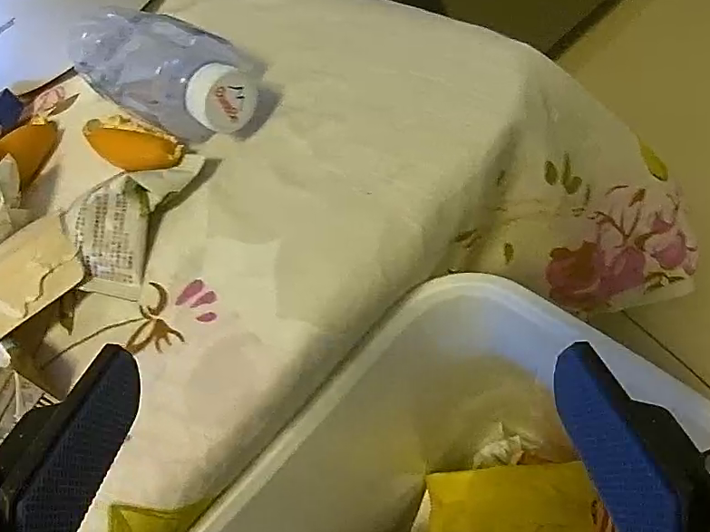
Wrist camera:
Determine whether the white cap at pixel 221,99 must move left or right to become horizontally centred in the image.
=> right
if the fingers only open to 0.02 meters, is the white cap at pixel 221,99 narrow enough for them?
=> no
